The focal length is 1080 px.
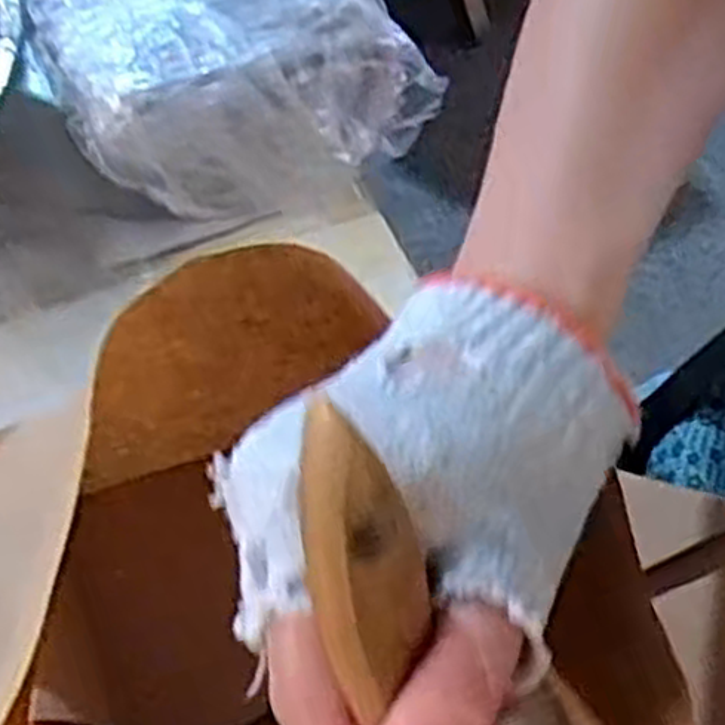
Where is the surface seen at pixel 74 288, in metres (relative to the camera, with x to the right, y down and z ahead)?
(-0.108, -0.026, 0.436)

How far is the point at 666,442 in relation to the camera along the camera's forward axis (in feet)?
1.45

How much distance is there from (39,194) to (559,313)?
280mm

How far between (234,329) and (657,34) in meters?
0.14

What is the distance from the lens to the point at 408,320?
0.25m

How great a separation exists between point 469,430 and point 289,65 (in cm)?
23.1

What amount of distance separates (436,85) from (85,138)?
129mm

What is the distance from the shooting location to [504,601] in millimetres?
211

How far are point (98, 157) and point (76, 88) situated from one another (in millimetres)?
24

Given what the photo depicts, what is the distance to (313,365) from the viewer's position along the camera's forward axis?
34.8 centimetres

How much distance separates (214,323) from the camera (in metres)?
0.32

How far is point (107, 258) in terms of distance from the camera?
1.449 feet

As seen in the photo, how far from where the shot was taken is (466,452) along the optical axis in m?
0.22

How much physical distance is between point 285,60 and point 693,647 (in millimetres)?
252

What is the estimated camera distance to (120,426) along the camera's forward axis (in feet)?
1.12

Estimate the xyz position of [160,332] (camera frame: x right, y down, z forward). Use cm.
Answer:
(-5.6, -0.7, 31.8)

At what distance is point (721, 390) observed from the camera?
445 mm

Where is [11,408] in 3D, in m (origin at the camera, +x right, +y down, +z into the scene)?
(-0.123, 0.018, 0.404)
